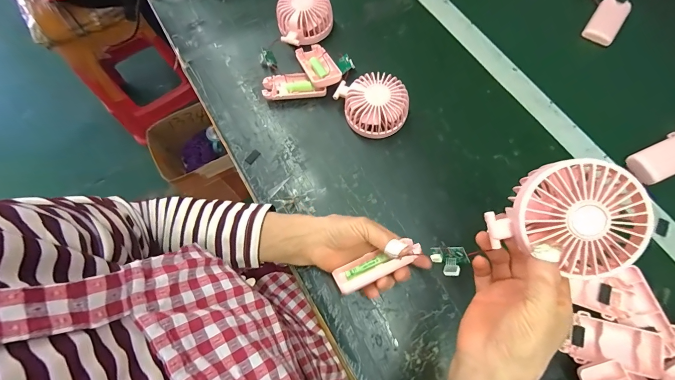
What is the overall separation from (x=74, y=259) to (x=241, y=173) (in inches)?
9.21

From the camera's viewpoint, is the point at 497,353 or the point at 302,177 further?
the point at 302,177

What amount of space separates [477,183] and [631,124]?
39.5 cm

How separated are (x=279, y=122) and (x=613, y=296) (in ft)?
1.533

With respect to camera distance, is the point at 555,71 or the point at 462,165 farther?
the point at 555,71

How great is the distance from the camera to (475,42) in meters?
0.474

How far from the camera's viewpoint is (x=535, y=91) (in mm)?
450

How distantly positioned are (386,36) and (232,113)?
27.5 centimetres

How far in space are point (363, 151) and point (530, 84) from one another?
0.908 feet

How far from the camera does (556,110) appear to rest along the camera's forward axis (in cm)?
43.5

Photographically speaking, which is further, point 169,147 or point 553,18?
point 169,147

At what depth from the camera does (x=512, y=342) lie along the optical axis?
0.691 feet

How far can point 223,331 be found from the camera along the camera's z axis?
0.773 ft

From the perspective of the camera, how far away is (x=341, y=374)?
1.226 ft

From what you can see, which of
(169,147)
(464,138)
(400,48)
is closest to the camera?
(464,138)

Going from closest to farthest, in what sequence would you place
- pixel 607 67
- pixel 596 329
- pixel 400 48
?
pixel 596 329 → pixel 400 48 → pixel 607 67

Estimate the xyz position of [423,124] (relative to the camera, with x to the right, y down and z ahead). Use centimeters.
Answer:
(12.5, -9.5, 43.6)

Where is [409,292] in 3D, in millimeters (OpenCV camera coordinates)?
(87, 125, 366)

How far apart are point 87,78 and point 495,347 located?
1206 millimetres

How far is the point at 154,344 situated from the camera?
0.199 m

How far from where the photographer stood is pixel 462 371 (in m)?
0.232

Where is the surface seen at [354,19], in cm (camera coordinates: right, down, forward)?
(2.9, -28.5, 50.4)

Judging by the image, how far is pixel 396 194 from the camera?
1.339 feet
